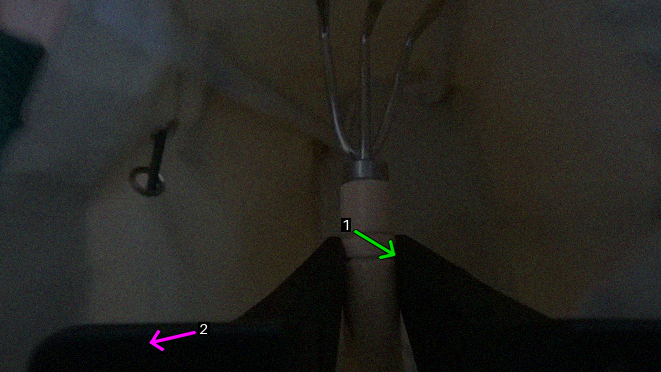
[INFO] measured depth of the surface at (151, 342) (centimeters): 3.6
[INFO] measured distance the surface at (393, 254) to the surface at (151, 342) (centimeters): 7.1
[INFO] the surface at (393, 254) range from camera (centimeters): 9.7
